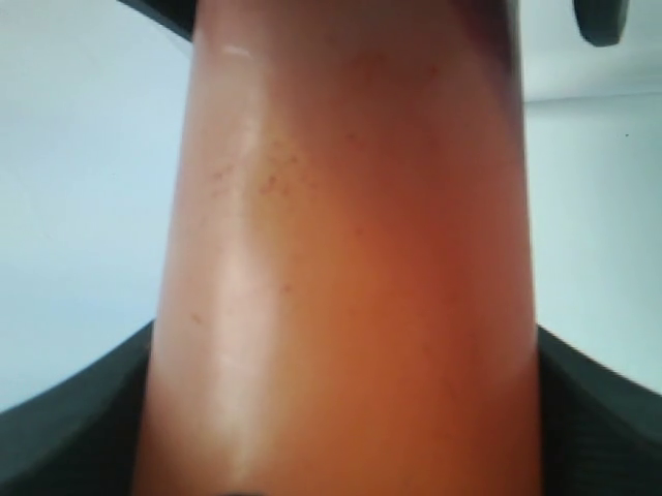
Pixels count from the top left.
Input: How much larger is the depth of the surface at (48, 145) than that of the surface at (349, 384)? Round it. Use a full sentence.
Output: Relative to the camera, the surface at (48, 145) is deeper than the surface at (349, 384) by 35 cm.
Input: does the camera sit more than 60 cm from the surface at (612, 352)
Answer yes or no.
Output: No.
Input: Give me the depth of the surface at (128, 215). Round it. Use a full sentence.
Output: The range from the camera to the surface at (128, 215) is 46 cm.
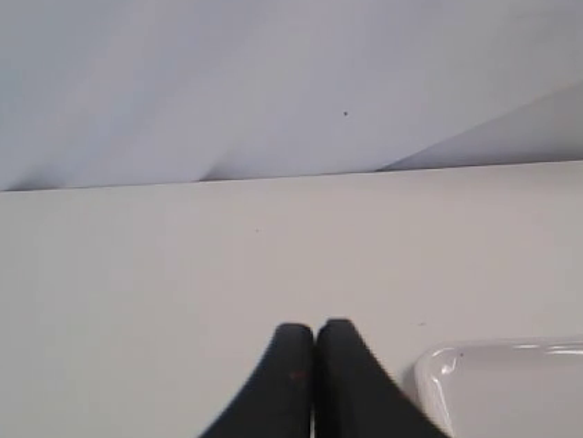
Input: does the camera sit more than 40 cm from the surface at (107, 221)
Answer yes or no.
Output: Yes.
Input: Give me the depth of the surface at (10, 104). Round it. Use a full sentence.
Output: The range from the camera to the surface at (10, 104) is 66 cm.
